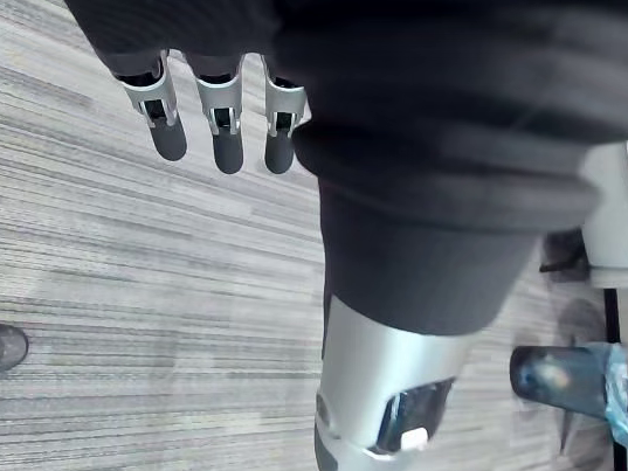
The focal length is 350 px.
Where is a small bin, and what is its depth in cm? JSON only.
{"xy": [571, 379], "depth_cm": 107.8}
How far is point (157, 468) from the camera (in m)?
0.539
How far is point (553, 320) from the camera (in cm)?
133.1
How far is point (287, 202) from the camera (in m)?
0.723
